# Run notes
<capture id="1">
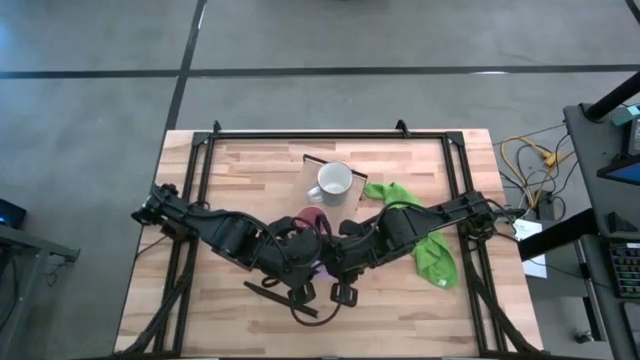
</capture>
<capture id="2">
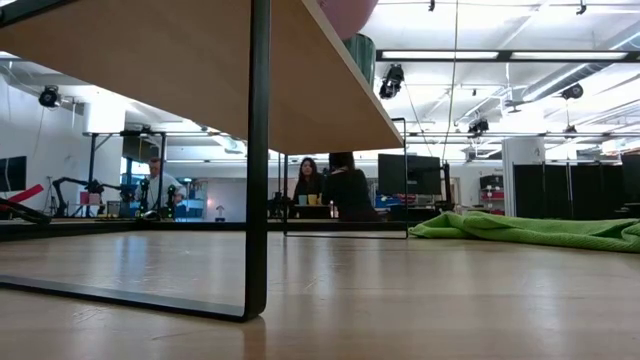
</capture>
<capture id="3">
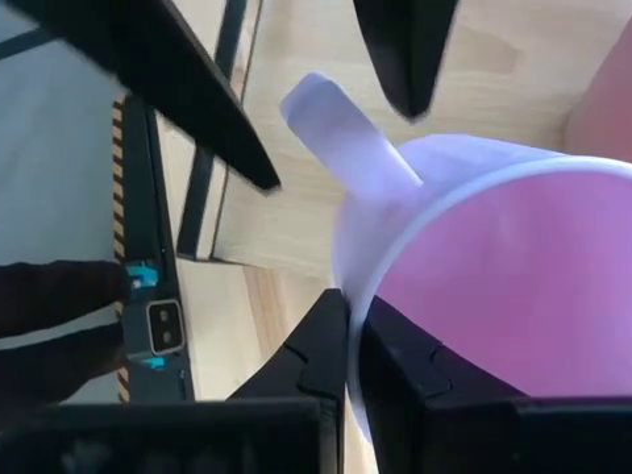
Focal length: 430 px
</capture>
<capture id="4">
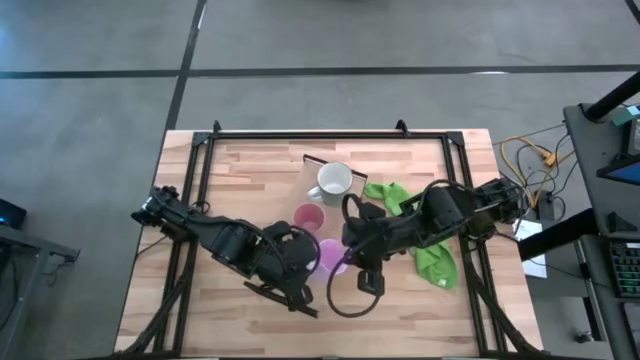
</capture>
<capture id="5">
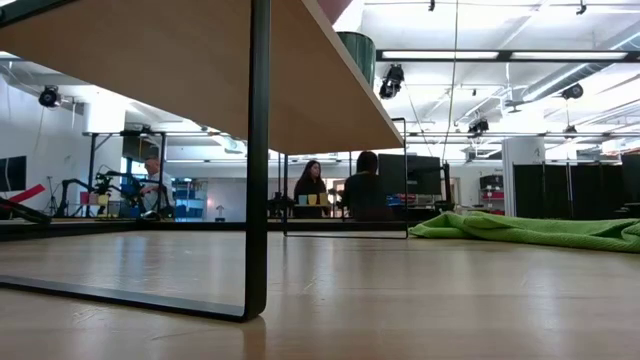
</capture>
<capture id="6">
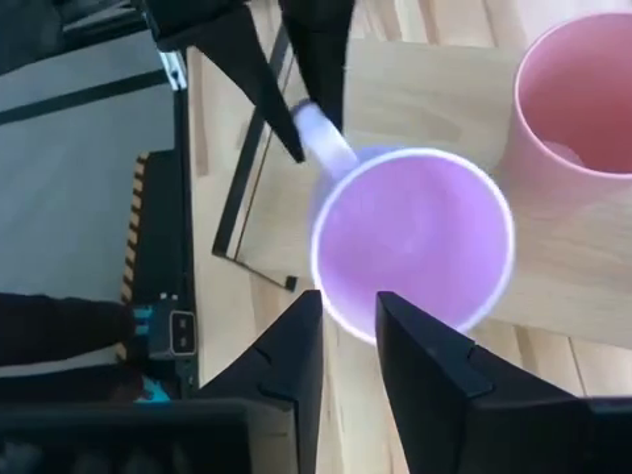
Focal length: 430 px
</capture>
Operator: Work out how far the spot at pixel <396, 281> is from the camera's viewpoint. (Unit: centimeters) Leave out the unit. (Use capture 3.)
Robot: 13.7
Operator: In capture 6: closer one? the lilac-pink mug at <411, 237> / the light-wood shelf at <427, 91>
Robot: lilac-pink mug
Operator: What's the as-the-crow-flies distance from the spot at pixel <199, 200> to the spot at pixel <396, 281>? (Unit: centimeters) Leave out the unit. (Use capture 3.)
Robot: 11.3
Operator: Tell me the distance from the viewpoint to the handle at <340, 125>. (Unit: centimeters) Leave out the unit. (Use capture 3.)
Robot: 8.7
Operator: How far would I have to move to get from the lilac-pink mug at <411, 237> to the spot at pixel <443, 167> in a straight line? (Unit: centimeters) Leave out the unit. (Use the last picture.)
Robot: 5.0
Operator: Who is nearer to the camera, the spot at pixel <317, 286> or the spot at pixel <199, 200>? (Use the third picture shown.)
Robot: spot at pixel <199, 200>
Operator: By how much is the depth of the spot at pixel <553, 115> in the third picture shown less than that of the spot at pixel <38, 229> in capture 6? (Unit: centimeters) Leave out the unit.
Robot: 135.9
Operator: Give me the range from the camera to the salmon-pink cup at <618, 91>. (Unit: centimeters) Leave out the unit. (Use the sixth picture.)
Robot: 20.6
